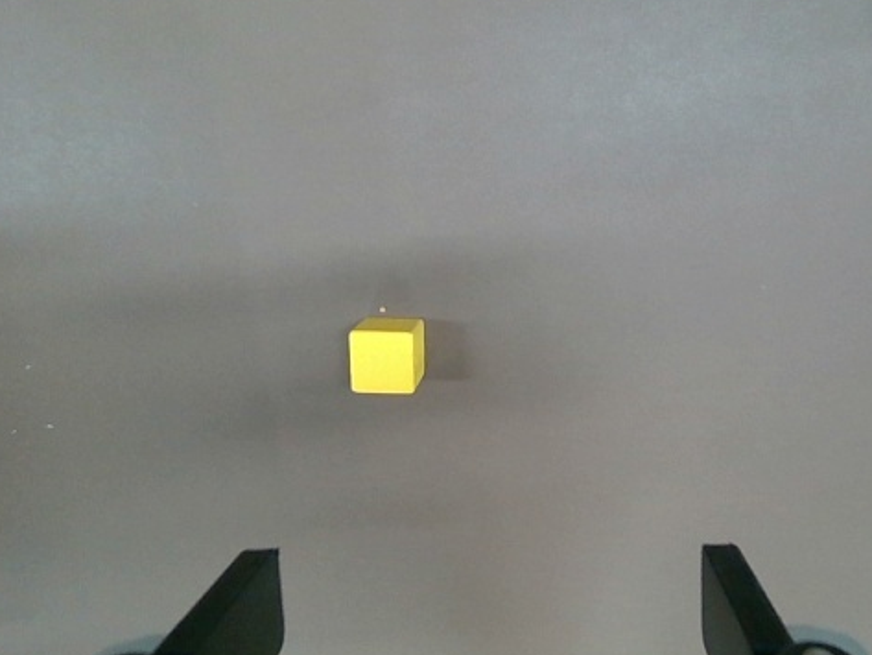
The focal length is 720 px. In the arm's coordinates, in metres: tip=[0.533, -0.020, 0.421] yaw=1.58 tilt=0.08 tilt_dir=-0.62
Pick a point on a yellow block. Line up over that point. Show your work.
Yellow block: at (384, 344)
Going straight down, the gripper lands at: (545, 279)
Gap right in the image ≈ -0.120 m
Gap up in the image ≈ -0.040 m
Image right, in the arm's axes = (cos(yaw), sin(yaw)) = (cos(1.58), sin(1.58)) = (-0.009, 1.000)
Image up, in the arm's axes = (-sin(yaw), cos(yaw)) = (-1.000, -0.009)
Move = gap right * image right + gap up * image up = -0.120 * (-0.009, 1.000) + (-0.040) * (-1.000, -0.009) = (0.041, -0.120) m
Target = tip + move = (0.533, -0.020) + (0.041, -0.120) = (0.574, -0.140) m
Distance to move = sqrt(0.041^2 + (-0.120)^2) = 0.127 m
Lined up already (within 0.02 m)? 0.127 >= 0.02, so no
